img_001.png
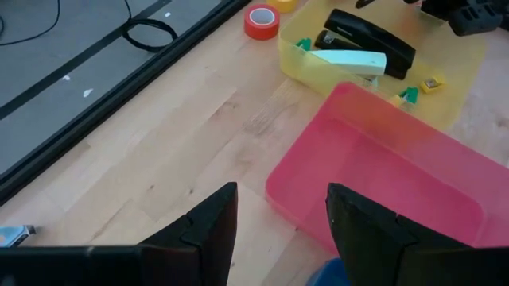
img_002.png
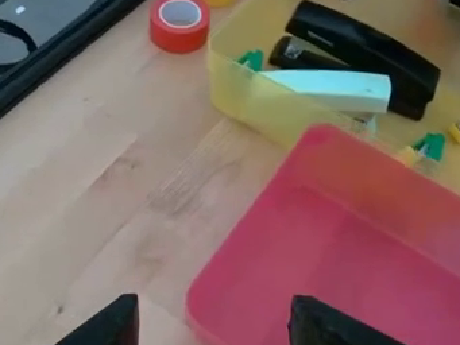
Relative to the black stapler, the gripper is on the left.
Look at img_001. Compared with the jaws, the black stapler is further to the right in the image.
